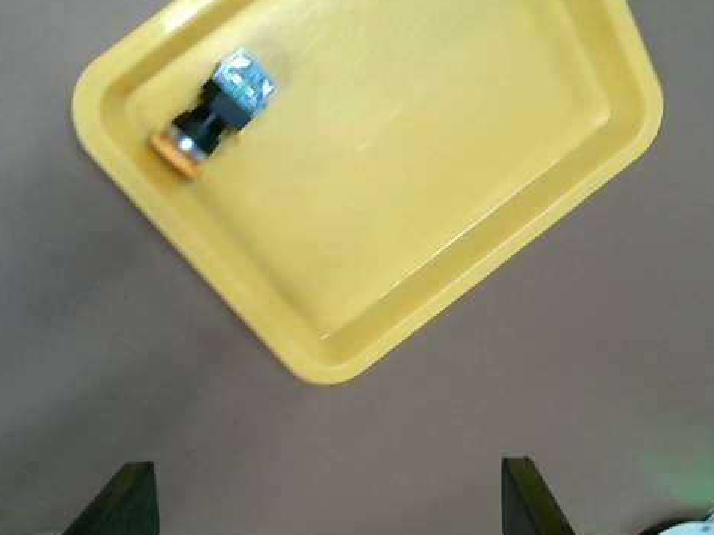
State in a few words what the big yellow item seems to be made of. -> Smooth, glossy plastic
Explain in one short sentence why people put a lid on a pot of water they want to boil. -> A lid traps heat so the water boils sooner.
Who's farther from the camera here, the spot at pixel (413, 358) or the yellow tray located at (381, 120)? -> spot at pixel (413, 358)
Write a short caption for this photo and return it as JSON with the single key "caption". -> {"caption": "A small black and orange switch-like part lying in a yellow tray on a grey surface"}
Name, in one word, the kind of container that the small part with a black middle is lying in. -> Tray
